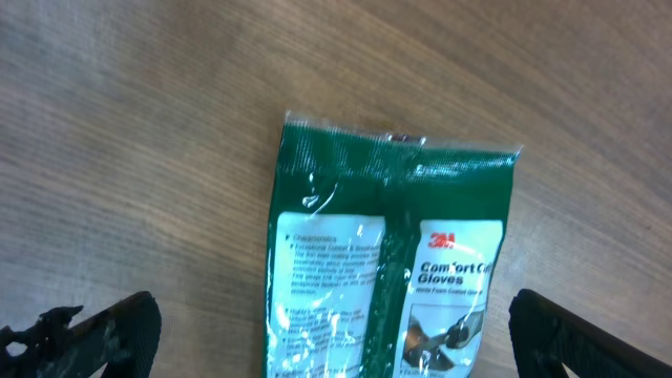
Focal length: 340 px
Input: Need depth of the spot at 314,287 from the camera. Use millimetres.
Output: 162mm.
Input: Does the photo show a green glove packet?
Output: Yes.
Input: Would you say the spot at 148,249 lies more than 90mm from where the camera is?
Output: Yes.
